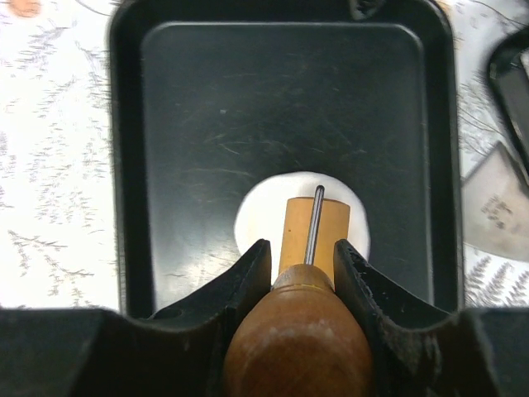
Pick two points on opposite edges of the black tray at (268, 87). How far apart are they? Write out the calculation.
Actual size: about 23.9 cm
Edges: (115, 158), (457, 152)
Apparent size = sqrt((457 - 115)^2 + (158 - 152)^2) = 342 px
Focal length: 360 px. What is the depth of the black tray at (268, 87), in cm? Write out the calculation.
Depth = focal length * actual size / apparent size = 360 * 23.9 / 342 = 25.2 cm
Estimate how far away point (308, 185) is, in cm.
25.5
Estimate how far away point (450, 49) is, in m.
0.258
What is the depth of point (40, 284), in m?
0.251
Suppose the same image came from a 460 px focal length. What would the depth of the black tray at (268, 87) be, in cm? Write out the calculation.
Depth = focal length * actual size / apparent size = 460 * 23.9 / 342 = 32.1 cm
